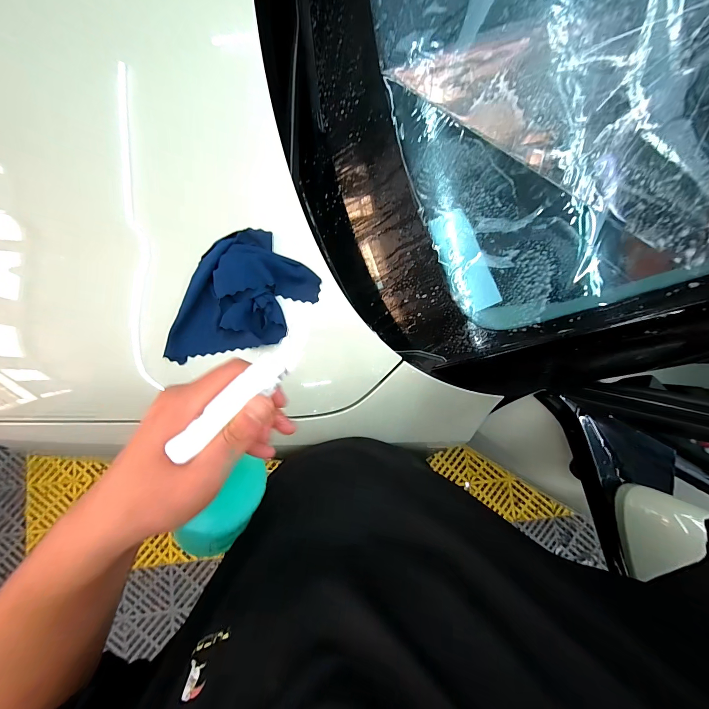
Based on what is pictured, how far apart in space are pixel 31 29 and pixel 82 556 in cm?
184.2

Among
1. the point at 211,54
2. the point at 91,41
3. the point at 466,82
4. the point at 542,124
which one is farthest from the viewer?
the point at 211,54

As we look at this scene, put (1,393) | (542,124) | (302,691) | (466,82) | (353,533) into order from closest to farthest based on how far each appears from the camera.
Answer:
(302,691), (353,533), (542,124), (466,82), (1,393)

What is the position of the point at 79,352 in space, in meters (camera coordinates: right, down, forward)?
(-1.264, -0.013, 1.444)

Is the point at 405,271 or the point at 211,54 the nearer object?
the point at 405,271

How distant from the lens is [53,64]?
1216mm

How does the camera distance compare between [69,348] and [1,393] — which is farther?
[69,348]

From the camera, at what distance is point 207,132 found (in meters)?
1.800

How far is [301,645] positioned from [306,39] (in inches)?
29.39

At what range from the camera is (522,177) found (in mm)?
363

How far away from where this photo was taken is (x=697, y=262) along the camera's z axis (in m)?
0.304

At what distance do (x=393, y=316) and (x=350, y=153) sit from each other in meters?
0.254

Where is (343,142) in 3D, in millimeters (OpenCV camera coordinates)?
(-18, -324, 479)

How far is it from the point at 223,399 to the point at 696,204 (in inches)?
17.32

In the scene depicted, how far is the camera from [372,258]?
47.7 cm

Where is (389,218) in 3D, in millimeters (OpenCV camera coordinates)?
(49, -195, 450)

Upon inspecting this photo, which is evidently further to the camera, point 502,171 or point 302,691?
point 502,171

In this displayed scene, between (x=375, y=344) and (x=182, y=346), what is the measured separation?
0.885ft

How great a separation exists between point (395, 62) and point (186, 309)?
44.2cm

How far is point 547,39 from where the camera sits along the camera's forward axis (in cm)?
33.1

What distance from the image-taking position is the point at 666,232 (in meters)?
0.311

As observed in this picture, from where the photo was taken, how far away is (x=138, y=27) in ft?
4.692

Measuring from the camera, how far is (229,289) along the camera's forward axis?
0.424m
